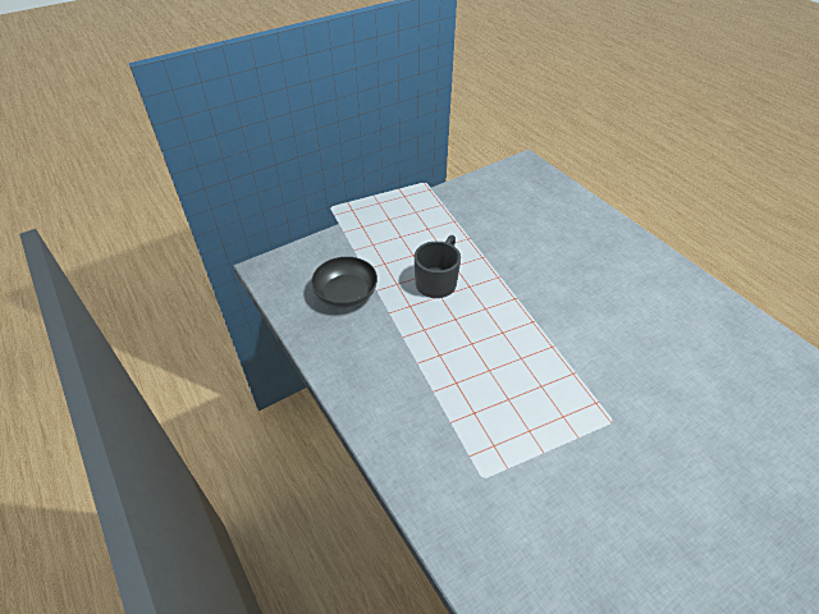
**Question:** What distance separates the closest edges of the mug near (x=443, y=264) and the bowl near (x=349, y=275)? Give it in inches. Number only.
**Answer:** 2.4

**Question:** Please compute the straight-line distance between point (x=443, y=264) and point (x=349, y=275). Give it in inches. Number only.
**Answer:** 6.1

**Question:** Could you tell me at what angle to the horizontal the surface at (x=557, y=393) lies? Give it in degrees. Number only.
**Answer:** 0

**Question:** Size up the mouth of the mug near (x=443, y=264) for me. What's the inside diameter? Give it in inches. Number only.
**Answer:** 2.6

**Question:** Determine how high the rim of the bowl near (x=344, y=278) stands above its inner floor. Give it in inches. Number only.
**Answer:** 1.0

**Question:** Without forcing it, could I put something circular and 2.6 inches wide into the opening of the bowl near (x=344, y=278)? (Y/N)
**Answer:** Y

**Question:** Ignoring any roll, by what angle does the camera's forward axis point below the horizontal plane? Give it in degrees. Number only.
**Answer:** 48

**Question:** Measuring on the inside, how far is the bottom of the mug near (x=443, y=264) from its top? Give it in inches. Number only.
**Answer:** 2.1

